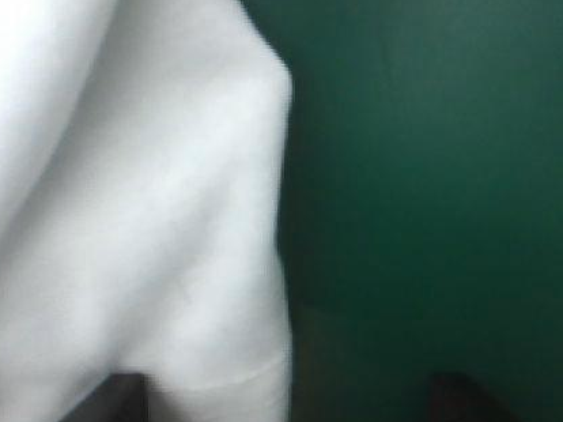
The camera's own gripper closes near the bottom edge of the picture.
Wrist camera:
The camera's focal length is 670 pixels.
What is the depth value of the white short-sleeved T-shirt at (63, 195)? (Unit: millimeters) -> 107 mm.
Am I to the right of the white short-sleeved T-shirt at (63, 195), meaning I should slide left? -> Yes.
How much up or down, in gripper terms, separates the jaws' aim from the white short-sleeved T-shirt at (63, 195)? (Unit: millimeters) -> 41 mm up.
